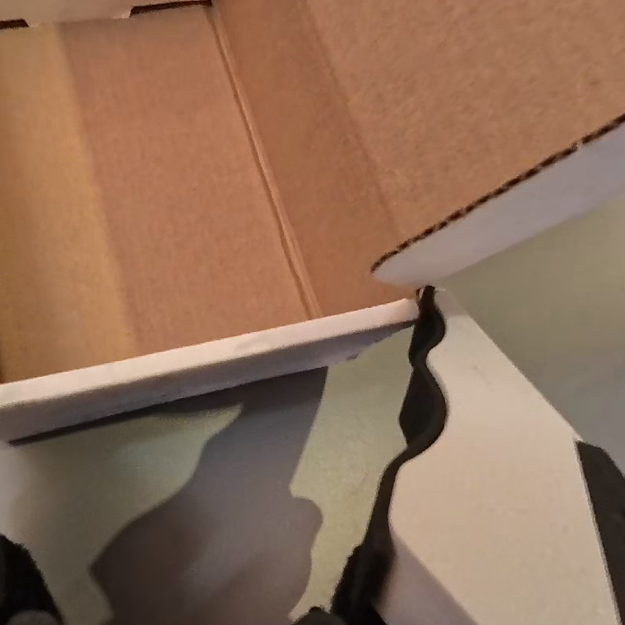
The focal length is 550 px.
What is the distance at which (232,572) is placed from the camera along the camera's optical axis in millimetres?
150

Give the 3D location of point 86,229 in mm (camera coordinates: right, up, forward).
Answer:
(-75, 27, 167)

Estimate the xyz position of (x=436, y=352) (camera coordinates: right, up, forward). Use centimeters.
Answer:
(2.0, -0.7, 10.9)

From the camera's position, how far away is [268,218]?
190mm

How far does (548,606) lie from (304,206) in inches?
5.12

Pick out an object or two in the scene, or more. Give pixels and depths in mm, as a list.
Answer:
- mailer box (118, 172): 178 mm

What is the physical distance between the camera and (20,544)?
13.3 centimetres

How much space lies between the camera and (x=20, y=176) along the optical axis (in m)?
0.166

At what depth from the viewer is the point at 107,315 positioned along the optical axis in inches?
6.31

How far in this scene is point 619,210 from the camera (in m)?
0.251

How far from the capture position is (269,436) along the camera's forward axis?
16.8 centimetres

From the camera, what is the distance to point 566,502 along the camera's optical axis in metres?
0.083
